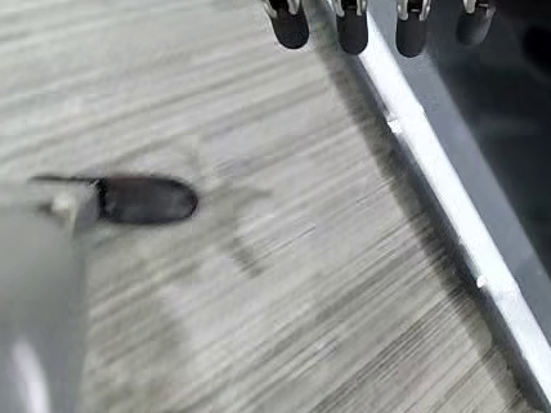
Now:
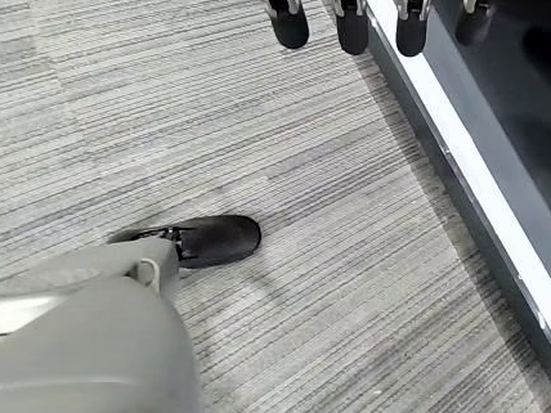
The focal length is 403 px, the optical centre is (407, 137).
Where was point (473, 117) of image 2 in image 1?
[418, 76]
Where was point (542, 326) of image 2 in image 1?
[481, 280]
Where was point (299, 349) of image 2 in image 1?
[238, 309]
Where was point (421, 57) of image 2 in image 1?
hidden
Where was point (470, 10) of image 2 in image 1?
on the gripper
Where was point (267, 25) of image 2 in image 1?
out of view
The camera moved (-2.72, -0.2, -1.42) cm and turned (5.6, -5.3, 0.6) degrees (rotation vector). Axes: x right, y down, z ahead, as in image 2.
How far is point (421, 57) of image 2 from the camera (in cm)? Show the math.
Match in image 1: hidden, so can't triangulate
Depth ≈ 60.3 cm
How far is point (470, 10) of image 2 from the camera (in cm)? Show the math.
Match in image 1: it moves with the camera, so can't triangulate
Depth ≈ 15.6 cm
